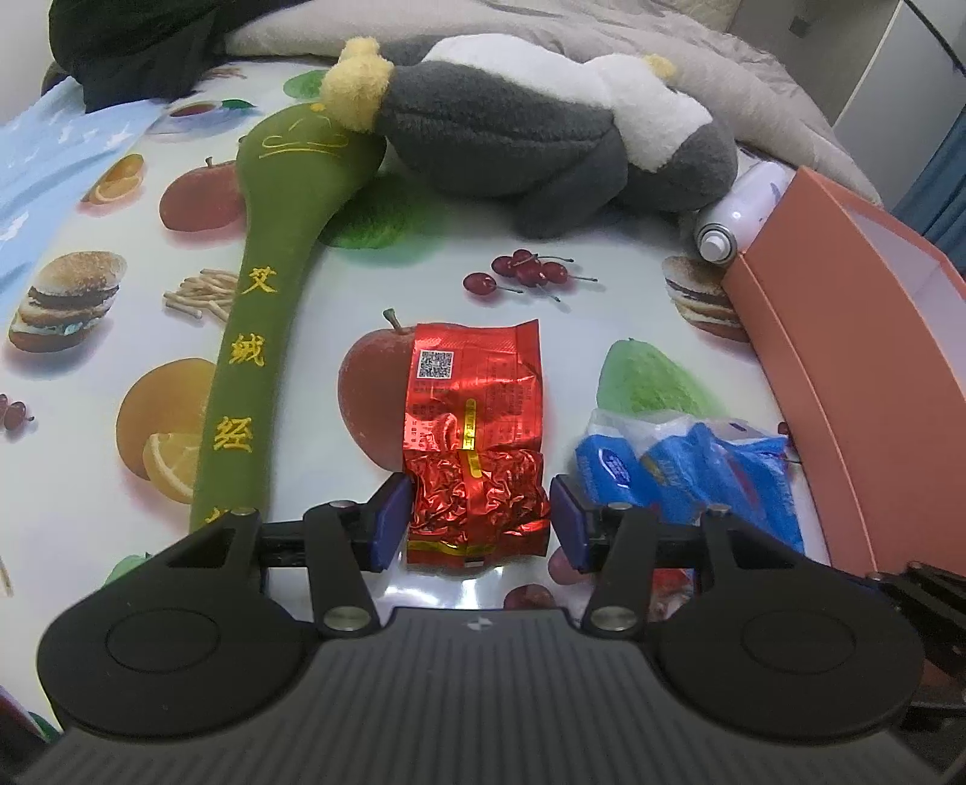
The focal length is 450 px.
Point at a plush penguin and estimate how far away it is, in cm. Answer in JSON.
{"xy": [488, 113], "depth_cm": 21.7}
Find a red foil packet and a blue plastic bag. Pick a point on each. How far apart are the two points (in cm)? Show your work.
Red foil packet: at (474, 396), depth ≈ 17.8 cm
Blue plastic bag: at (675, 464), depth ≈ 15.7 cm
Offset across the image ≈ 8.0 cm
Depth offset = 17.8 − 15.7 = 2.1 cm
Distance = √(offset across the image² + depth offset²) = √(8.0² + 2.1²) = 8.3 cm
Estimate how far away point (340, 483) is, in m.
0.181
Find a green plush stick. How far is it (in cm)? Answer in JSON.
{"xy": [300, 167], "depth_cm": 22.5}
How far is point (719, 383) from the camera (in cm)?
25.7
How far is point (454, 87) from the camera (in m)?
0.211
